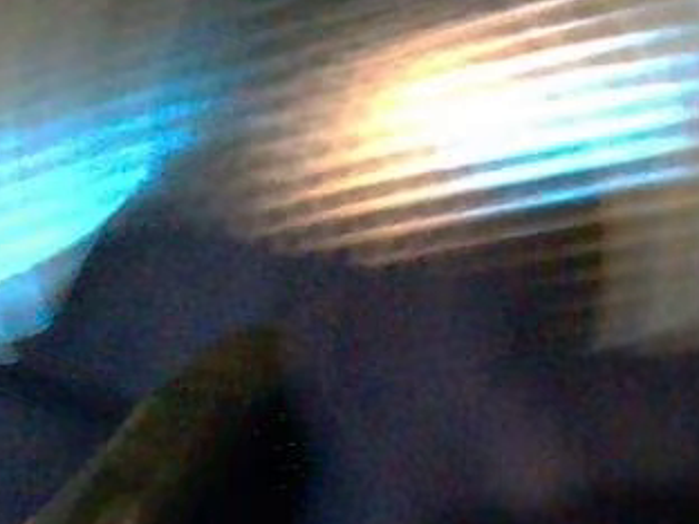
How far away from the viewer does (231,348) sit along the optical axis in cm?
9.3

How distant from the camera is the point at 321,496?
0.093 metres

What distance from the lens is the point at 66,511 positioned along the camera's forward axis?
72 millimetres

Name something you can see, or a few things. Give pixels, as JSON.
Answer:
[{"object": "ribbed drum wall", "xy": [489, 104]}]

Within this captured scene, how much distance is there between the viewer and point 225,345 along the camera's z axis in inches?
3.69
